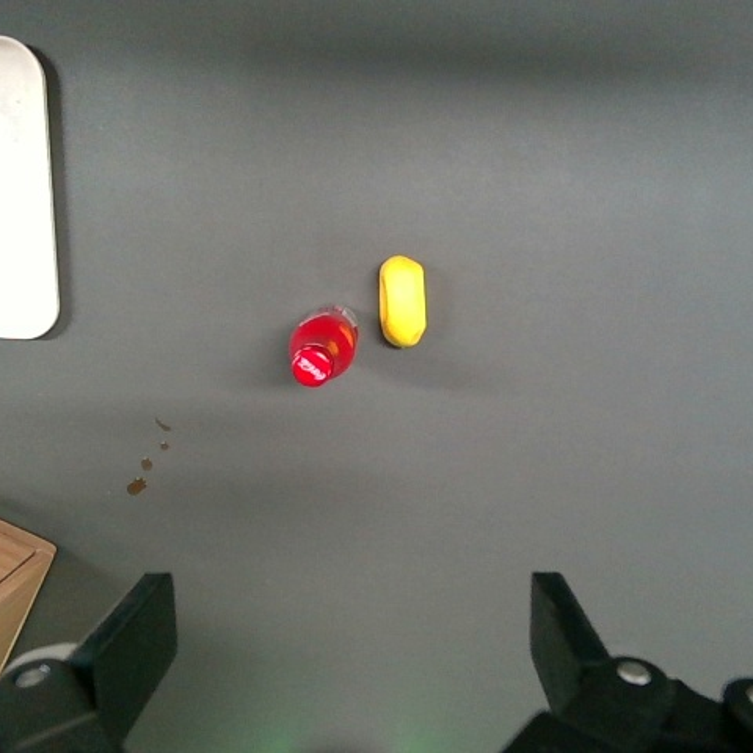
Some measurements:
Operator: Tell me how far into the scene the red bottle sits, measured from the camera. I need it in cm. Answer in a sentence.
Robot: I'd estimate 42.3cm.
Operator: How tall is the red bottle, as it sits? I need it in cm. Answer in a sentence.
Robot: Its top is 18.6cm up.
